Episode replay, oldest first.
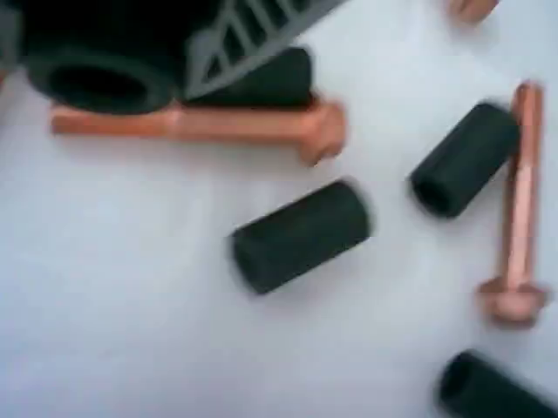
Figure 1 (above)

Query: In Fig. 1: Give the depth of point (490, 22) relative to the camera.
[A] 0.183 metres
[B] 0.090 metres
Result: A
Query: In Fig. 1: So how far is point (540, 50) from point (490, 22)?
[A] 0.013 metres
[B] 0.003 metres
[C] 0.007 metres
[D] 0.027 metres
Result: D
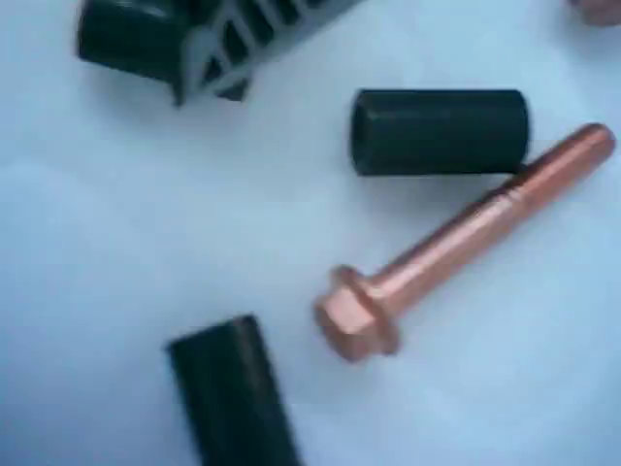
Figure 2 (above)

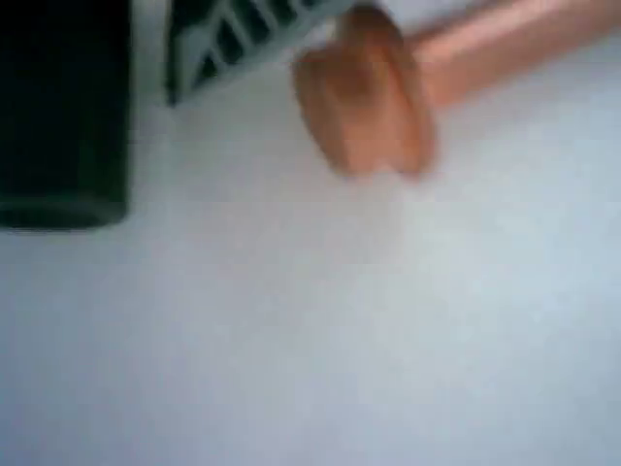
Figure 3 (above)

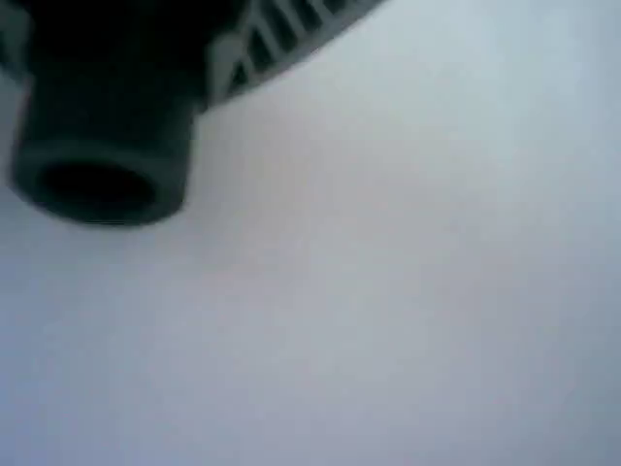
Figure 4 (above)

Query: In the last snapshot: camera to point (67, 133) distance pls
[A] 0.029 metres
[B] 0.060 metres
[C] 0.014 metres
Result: B
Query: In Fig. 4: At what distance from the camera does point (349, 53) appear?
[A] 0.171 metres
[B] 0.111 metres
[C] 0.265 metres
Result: B
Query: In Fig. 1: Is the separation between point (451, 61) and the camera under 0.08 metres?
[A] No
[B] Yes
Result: A
